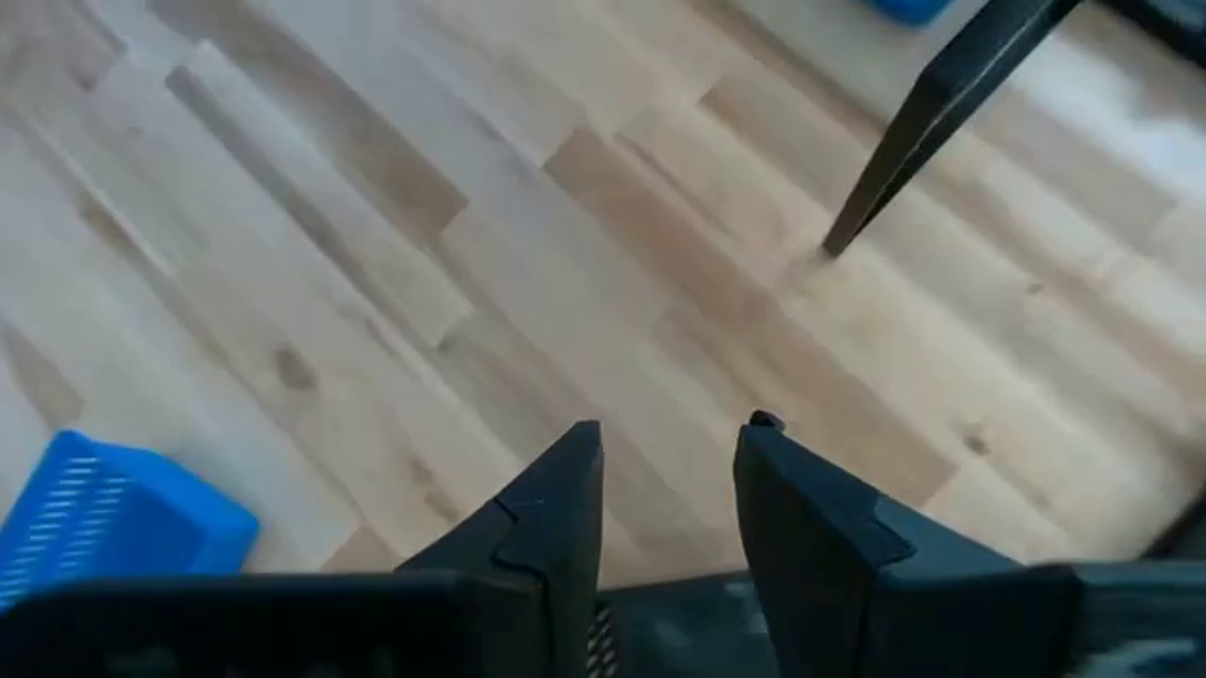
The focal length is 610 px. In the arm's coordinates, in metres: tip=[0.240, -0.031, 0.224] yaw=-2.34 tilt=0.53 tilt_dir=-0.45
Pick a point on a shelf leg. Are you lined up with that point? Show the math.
Shelf leg: at (935, 115)
Spot straight below the gripper: (710, 434)
Gap right in the picture ≈ 0.072 m
Gap up in the picture ≈ 0.094 m
Picture right, in the arm's axes = (cos(yaw), sin(yaw)) = (cos(-2.34), sin(-2.34)) = (-0.696, -0.718)
Picture up, in the arm's axes = (-sin(yaw), cos(yaw)) = (0.718, -0.696)
Move = gap right * picture right + gap up * picture up = 0.072 * (-0.696, -0.718) + 0.094 * (0.718, -0.696) = (0.017, -0.117) m
Target = tip + move = (0.240, -0.031) + (0.017, -0.117) = (0.257, -0.148) m
Length of the move = sqrt(0.017^2 + (-0.117)^2) = 0.118 m
Lined up (within 0.02 m)? 0.118 >= 0.02, so no
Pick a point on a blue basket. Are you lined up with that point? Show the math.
Blue basket: at (104, 509)
Spot straight below the gripper: (710, 434)
Gap right in the picture ≈ -0.369 m
Gap up in the picture ≈ -0.048 m
Picture right, in the arm's axes = (cos(yaw), sin(yaw)) = (cos(-2.34), sin(-2.34)) = (-0.696, -0.718)
Picture up, in the arm's axes = (-sin(yaw), cos(yaw)) = (0.718, -0.696)
Move = gap right * picture right + gap up * picture up = -0.369 * (-0.696, -0.718) + (-0.048) * (0.718, -0.696) = (0.222, 0.298) m
Target = tip + move = (0.240, -0.031) + (0.222, 0.298) = (0.462, 0.267) m
Length of the move = sqrt(0.222^2 + 0.298^2) = 0.372 m
Lined up (within 0.02 m)? 0.372 >= 0.02, so no
